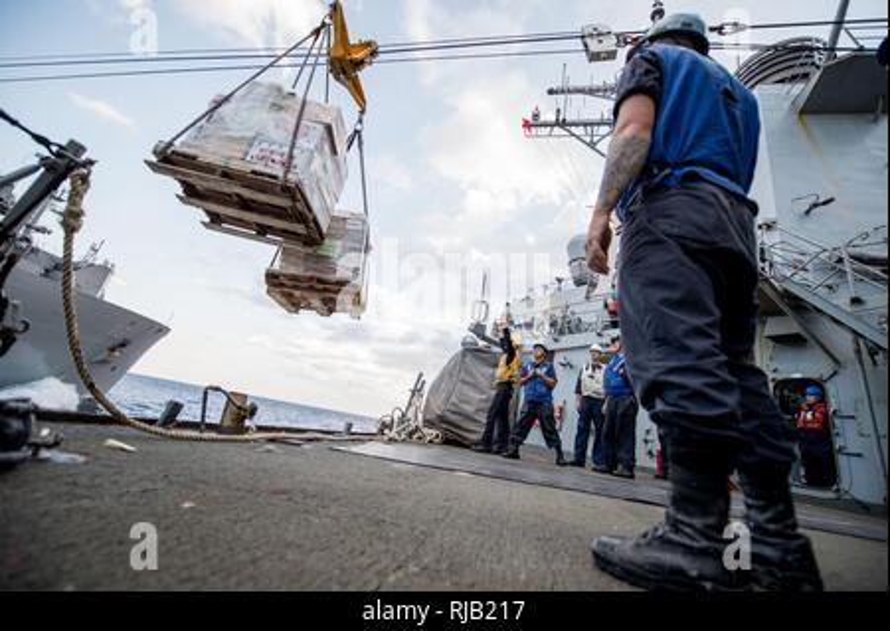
Input: Which is nearer to the camera, would you say: the dark work trousers at 699,325 or the helmet at 681,28?
Output: dark work trousers
Input: Estimate the dark work trousers at 699,325's real width, not how big it looks in the image. In cm, please.
Output: 40
